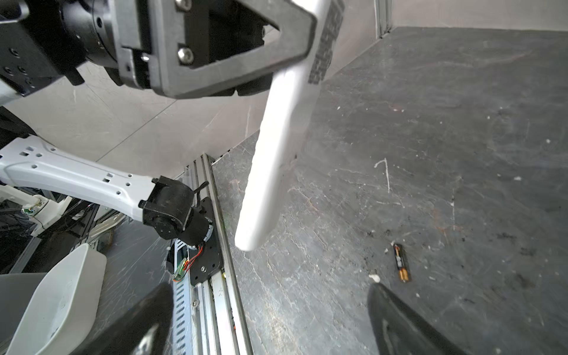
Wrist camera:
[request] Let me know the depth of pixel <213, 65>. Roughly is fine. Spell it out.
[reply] Ten centimetres.
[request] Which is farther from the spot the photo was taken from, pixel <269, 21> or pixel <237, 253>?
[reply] Pixel <237, 253>.
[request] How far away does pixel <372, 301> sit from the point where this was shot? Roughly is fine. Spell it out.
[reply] Nine centimetres.
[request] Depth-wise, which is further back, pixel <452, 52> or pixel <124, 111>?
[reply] Pixel <124, 111>.
